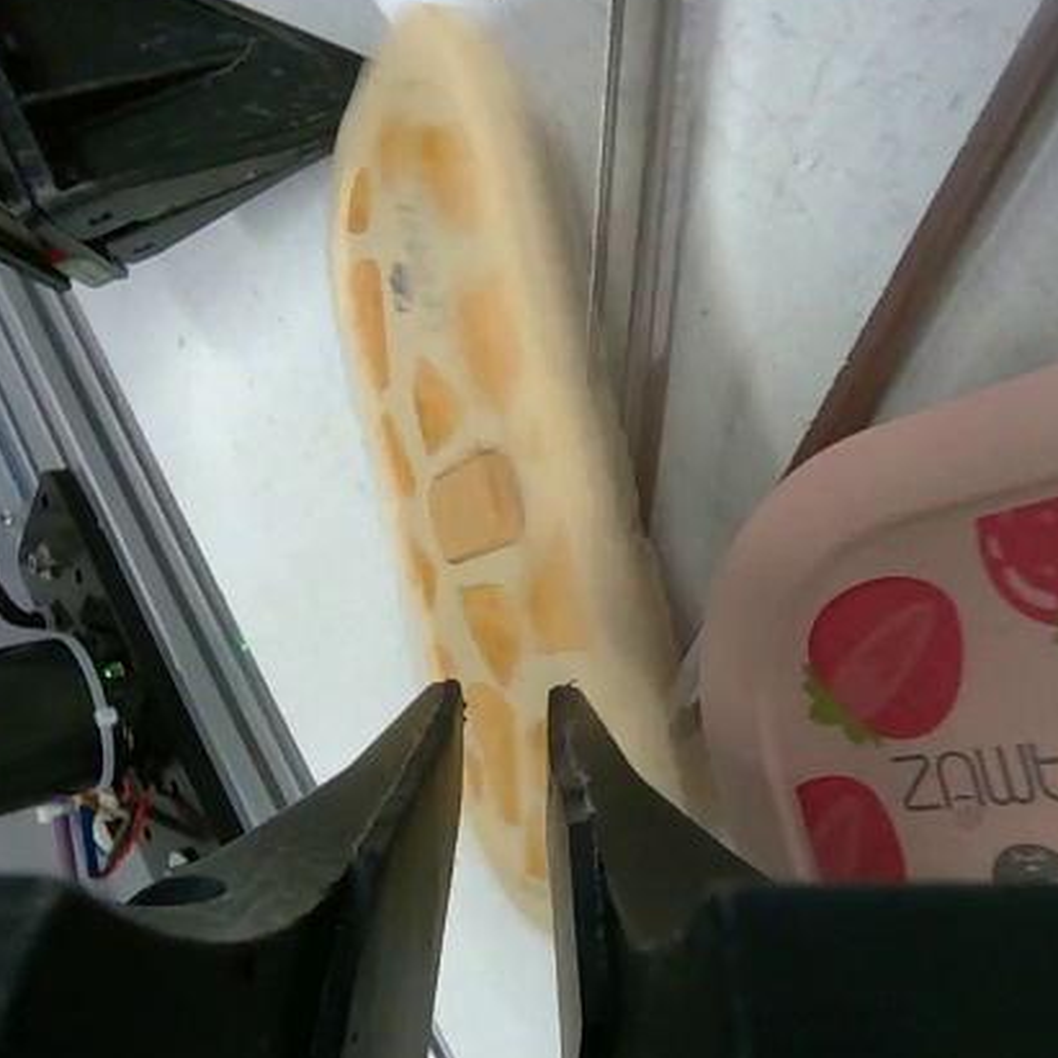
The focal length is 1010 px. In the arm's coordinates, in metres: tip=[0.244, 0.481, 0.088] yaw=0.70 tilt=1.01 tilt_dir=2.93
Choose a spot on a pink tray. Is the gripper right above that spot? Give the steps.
Pink tray: at (1041, 631)
Where the gripper would land: (755, 642)
Error right in the image ≈ 0.068 m
Error up in the image ≈ 0.019 m
Image right, in the arm's axes = (cos(yaw), sin(yaw)) = (cos(0.70), sin(0.70)) = (0.765, 0.644)
Image up, in the arm's axes = (-sin(yaw), cos(yaw)) = (-0.644, 0.765)
Move = error right × image right + error up × image up = 0.068 × (0.765, 0.644) + 0.019 × (-0.644, 0.765) = (0.040, 0.058) m
New position = tip + move = (0.244, 0.481) + (0.040, 0.058) = (0.284, 0.539) m
Distance to move = √(0.040² + 0.058²) = 0.070 m
Lined up (within 0.02 m)? 0.070 ≥ 0.02, so no
